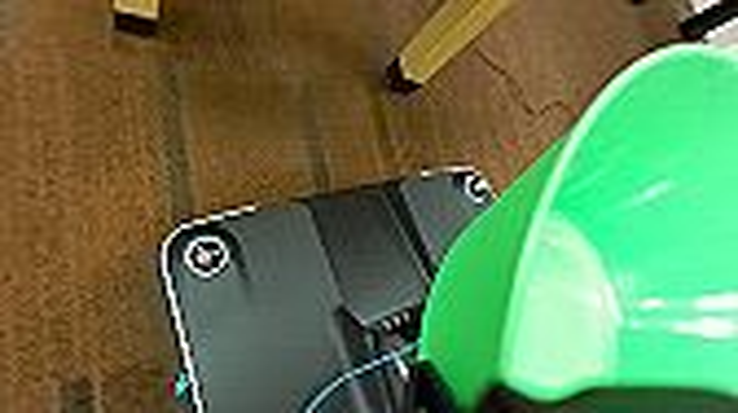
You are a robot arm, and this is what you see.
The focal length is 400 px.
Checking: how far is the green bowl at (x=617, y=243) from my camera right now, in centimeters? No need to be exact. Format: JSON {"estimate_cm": 19}
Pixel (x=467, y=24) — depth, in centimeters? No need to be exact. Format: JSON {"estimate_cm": 95}
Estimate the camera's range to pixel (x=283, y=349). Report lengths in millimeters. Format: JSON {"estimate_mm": 521}
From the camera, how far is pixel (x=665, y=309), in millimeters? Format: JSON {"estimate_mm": 182}
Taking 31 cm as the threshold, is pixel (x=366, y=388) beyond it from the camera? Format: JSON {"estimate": true}
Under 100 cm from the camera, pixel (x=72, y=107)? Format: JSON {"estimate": true}
